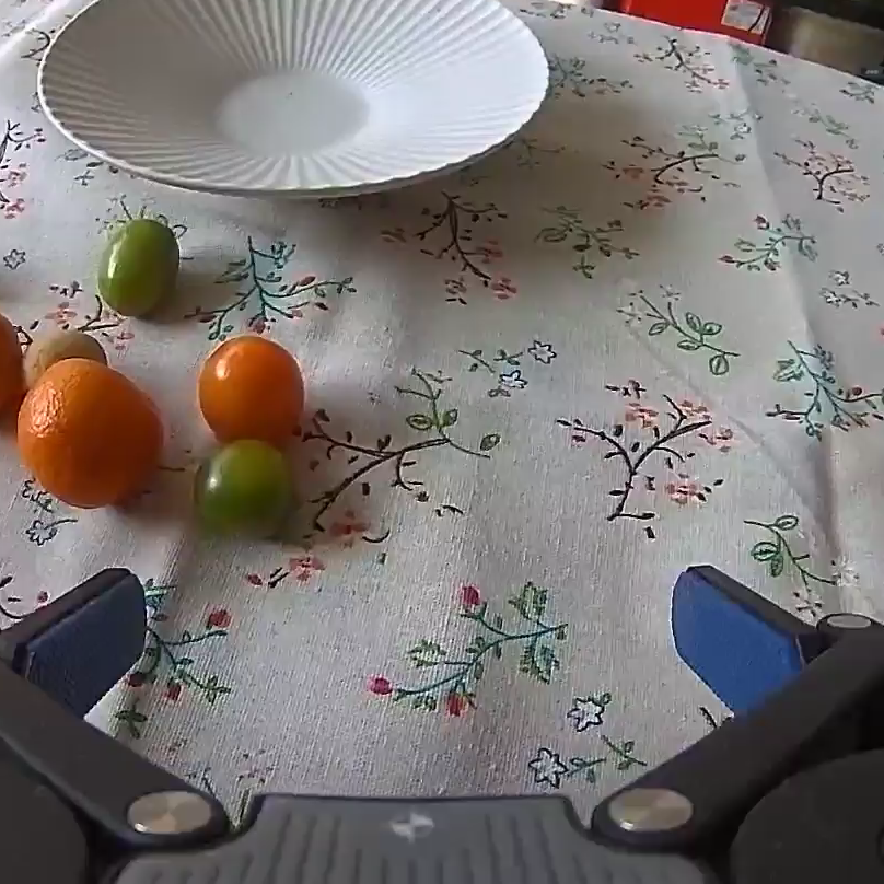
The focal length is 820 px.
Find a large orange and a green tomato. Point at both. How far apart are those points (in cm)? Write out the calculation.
Large orange: at (89, 428), depth ≈ 19.4 cm
Green tomato: at (241, 483), depth ≈ 20.6 cm
Gap across the image ≈ 4.0 cm
Depth gap = 20.6 − 19.4 = 1.2 cm
Total distance = √(gap across the image² + depth gap²) = √(4.0² + 1.2²) = 4.2 cm
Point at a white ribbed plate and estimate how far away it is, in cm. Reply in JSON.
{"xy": [302, 72], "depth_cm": 35.2}
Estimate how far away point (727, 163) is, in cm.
34.4
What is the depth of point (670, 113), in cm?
36.8
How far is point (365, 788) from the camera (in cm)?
17.1
